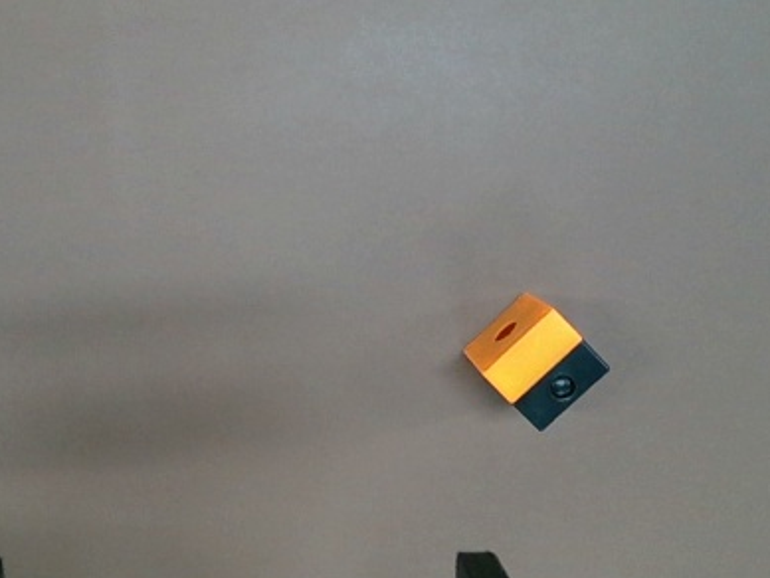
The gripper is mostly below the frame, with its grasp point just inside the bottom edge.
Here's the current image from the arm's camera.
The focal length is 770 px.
> How much more must the gripper move forward for its fingers to be level with the orange block?
[1] 13cm
[2] 23cm
[3] 39cm
3
> Sideways move to line up with the orange block, please.
[1] right 19cm
[2] left 19cm
1
